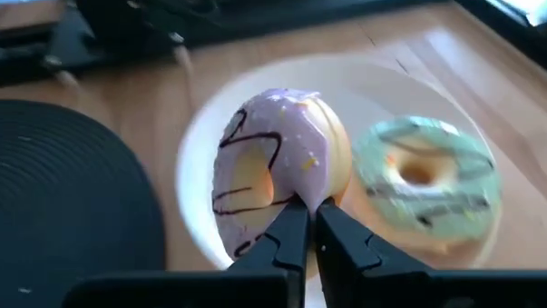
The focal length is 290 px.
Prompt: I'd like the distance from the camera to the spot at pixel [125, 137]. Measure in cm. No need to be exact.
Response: 24 cm

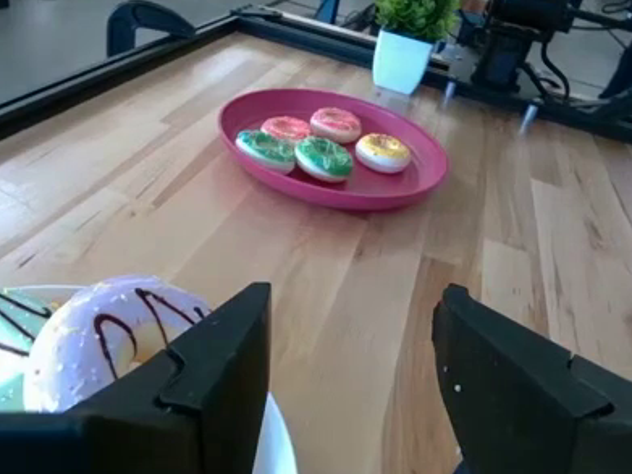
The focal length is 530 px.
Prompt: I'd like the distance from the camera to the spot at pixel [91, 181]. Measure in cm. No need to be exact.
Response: 37 cm

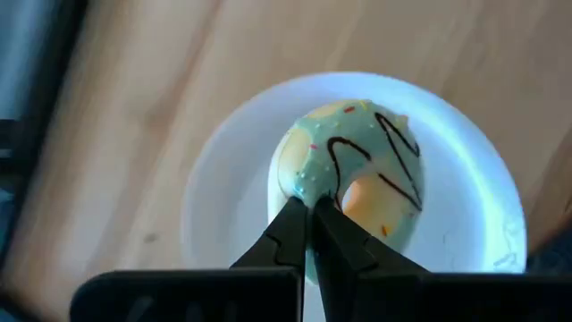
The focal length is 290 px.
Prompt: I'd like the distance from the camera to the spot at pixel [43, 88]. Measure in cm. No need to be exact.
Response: 22 cm

